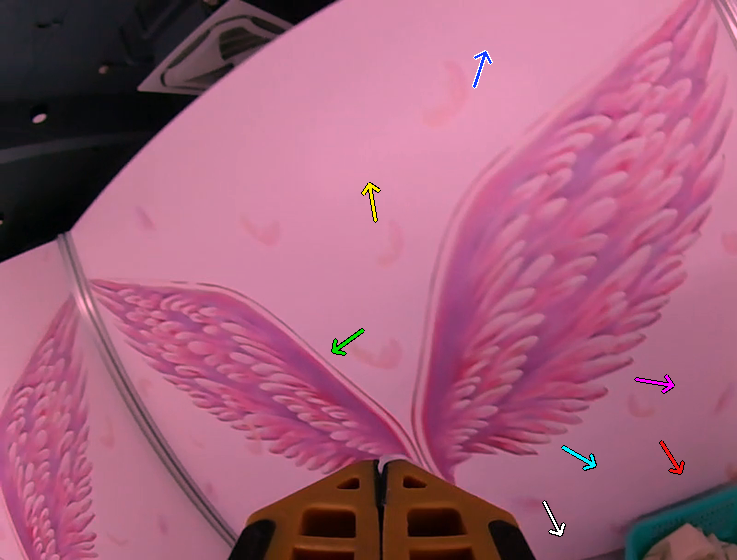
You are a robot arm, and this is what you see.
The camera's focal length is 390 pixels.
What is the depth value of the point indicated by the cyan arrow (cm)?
43.1 centimeters
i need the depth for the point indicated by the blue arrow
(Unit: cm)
33.7 centimeters
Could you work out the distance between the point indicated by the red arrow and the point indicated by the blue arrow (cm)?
63.5 centimeters
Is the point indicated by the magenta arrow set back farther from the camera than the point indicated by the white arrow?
No
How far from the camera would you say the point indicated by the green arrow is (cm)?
49.8 centimeters
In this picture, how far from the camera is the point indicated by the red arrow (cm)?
38.6 centimeters
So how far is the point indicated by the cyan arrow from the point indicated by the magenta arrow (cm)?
15.8 centimeters
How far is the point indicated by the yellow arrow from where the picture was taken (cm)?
42.0 centimeters
